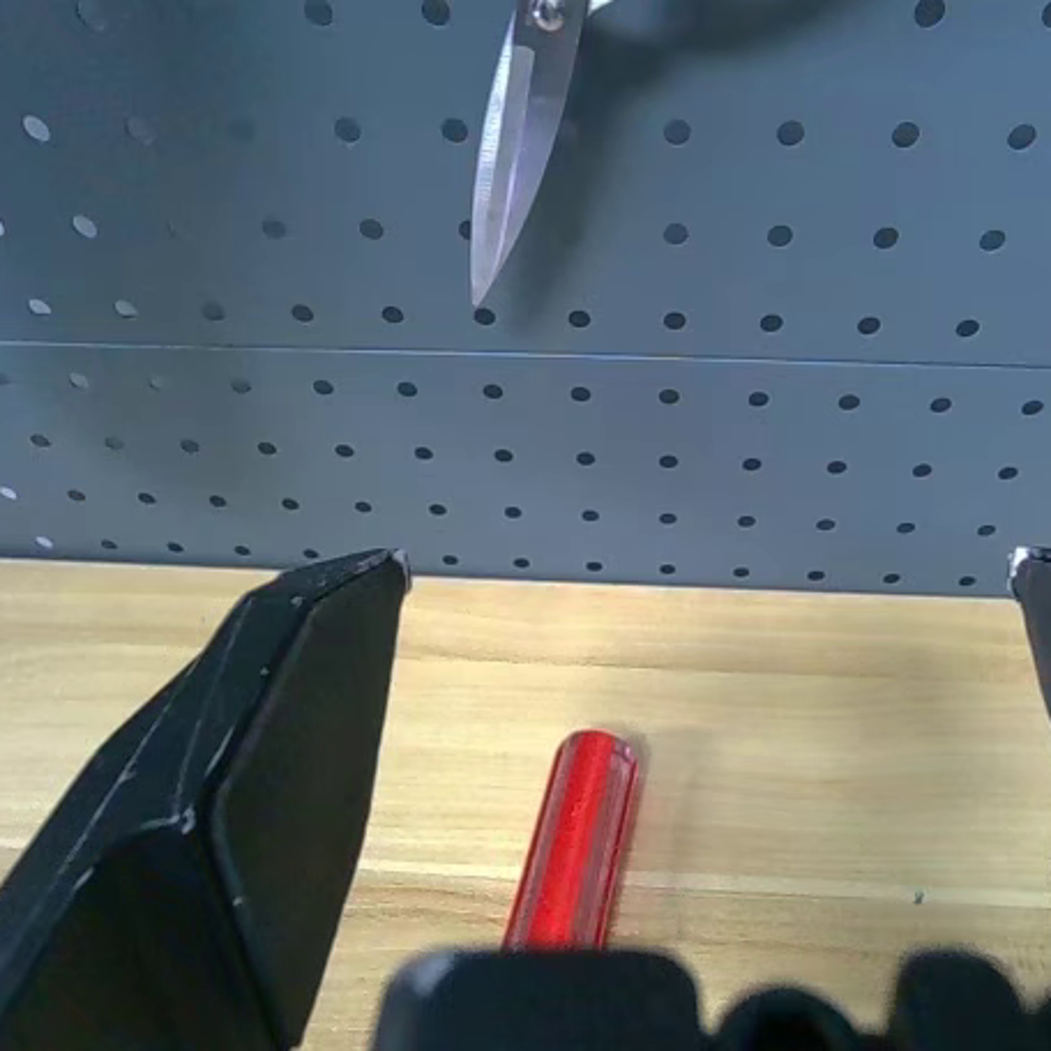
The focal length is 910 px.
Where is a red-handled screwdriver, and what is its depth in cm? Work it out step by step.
Location: (575, 870)
Endpoints: (534, 833), (625, 856)
Span in the image = √((625 - 534)² + (856 - 833)²) = 94 px
Physical span ≈ 2.4 cm
Distance from the camera = focal length × physical span / span in the image = 910 × 2.4 / 94 = 23.2 cm
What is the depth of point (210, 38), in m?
0.183
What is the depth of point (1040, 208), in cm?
19.8
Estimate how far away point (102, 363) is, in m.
0.254
